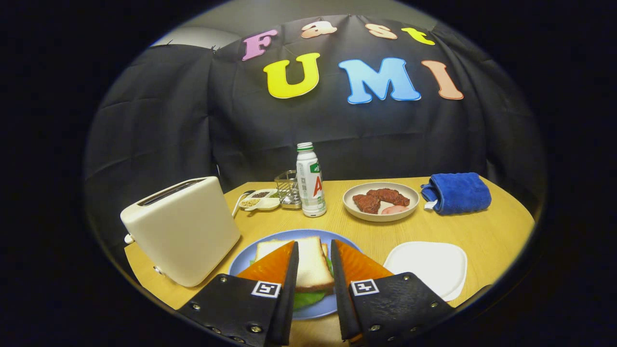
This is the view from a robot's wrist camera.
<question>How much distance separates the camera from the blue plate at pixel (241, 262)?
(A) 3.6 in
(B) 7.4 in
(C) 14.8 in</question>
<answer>B</answer>
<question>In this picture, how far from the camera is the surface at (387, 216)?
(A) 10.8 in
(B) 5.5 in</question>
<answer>A</answer>
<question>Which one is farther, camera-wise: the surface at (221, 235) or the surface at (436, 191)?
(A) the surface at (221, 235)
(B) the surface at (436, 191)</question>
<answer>B</answer>
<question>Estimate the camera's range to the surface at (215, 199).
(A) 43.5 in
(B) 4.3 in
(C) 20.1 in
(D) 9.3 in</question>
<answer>D</answer>
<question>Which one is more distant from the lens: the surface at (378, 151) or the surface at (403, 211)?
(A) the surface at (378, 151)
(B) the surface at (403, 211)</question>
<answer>A</answer>
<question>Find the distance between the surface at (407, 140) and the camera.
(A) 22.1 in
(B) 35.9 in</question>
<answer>A</answer>
